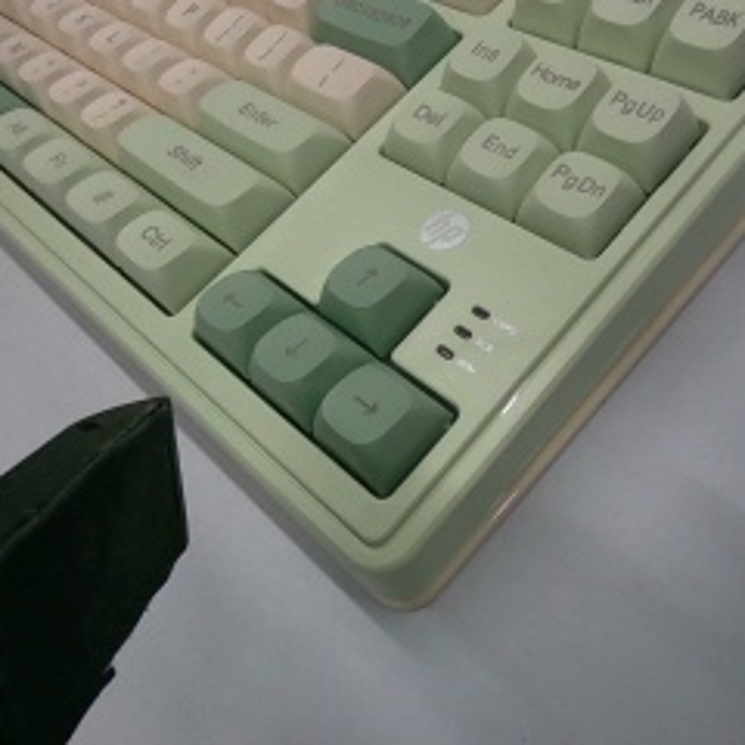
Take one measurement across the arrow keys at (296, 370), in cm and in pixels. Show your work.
True size ≈ 1.6 cm
Opposite edges: (273, 398), (332, 330)
Size in pixels = √((332 - 273)² + (398 - 330)²) = 90 px
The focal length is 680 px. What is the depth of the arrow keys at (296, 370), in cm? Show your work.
Depth = focal length × true size / size in pixels = 680 × 1.6 / 90 = 12.1 cm
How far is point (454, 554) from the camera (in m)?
0.119
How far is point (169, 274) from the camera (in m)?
0.140
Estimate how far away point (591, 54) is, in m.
0.150
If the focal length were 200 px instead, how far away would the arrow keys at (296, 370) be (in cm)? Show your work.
Depth = focal length × true size / size in pixels = 200 × 1.6 / 90 = 3.6 cm
